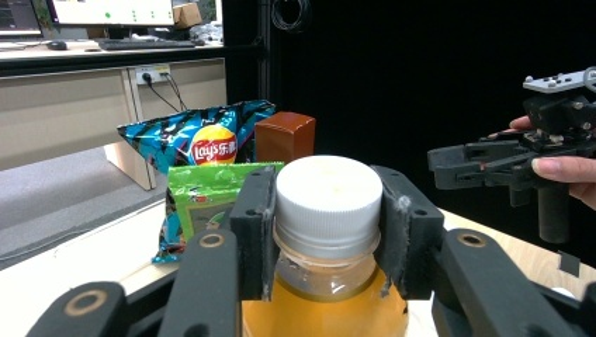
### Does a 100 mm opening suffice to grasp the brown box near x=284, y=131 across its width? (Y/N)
Y

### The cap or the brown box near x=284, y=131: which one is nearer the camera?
the cap

